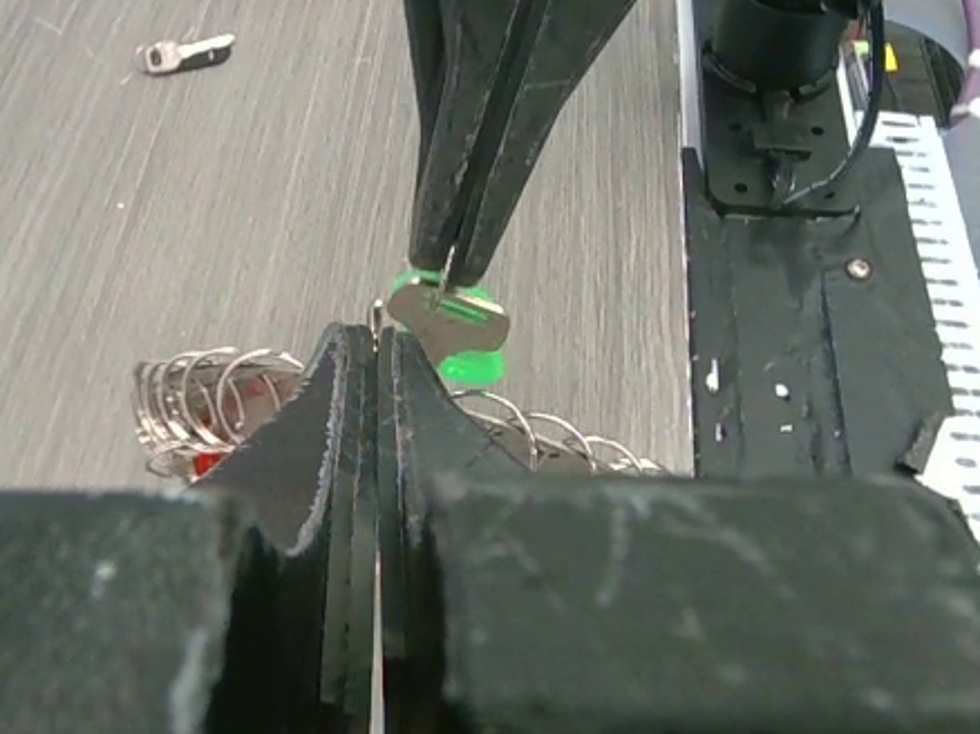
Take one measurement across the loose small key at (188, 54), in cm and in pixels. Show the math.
Physical size: about 5.3 cm
Edge pixels: (142, 60), (231, 50)
Size in pixels = sqrt((231 - 142)^2 + (60 - 50)^2) = 90 px
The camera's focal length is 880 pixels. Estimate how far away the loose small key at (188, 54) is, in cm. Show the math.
Depth = focal length * physical size / size in pixels = 880 * 5.3 / 90 = 51.8 cm
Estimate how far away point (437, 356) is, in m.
0.171
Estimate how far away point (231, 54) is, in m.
0.523
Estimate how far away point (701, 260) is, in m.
0.413
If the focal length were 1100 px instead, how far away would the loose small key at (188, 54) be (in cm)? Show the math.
Depth = focal length * physical size / size in pixels = 1100 * 5.3 / 90 = 64.8 cm
